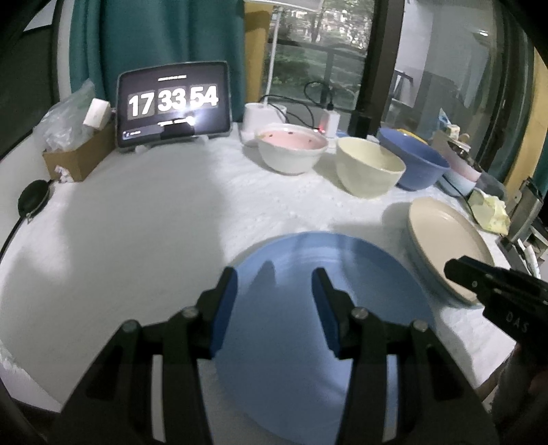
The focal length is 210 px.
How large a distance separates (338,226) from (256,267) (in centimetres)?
12.8

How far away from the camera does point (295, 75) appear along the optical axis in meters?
0.504

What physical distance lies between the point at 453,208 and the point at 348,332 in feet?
1.152

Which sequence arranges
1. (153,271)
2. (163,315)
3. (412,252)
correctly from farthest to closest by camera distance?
(412,252) → (153,271) → (163,315)

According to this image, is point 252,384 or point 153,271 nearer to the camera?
point 252,384

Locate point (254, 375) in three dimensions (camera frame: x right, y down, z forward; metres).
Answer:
(-0.013, 0.112, 0.122)

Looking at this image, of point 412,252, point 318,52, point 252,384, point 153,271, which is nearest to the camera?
point 252,384

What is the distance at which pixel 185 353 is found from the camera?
0.181 ft

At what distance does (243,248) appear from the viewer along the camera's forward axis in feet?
0.701

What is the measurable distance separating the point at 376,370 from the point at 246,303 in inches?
5.08

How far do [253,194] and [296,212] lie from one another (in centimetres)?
6.3

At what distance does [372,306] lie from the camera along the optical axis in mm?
172

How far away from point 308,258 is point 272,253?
0.038 meters

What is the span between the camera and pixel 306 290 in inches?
7.09

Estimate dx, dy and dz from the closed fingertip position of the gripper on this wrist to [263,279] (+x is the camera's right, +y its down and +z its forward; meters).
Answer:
(-0.007, 0.017, 0.050)

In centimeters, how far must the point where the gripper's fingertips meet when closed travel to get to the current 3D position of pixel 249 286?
4.9

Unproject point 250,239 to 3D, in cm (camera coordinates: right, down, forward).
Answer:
(-2.3, 1.9, 22.4)

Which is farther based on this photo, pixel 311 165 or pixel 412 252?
pixel 311 165

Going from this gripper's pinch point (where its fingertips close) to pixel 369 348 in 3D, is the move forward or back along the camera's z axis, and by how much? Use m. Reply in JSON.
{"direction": "back", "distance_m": 0.075}

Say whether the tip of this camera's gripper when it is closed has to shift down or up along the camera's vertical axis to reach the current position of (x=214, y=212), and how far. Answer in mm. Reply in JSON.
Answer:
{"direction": "up", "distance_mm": 45}

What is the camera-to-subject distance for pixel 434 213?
27.4 centimetres

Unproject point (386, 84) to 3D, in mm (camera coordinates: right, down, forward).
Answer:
(352, -419, 474)

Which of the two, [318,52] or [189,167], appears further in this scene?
[318,52]

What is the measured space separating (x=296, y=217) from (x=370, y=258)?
10.3cm

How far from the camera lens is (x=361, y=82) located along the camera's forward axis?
1.711 feet

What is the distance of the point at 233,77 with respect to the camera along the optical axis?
14.95 inches

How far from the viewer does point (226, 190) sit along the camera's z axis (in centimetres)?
28.2
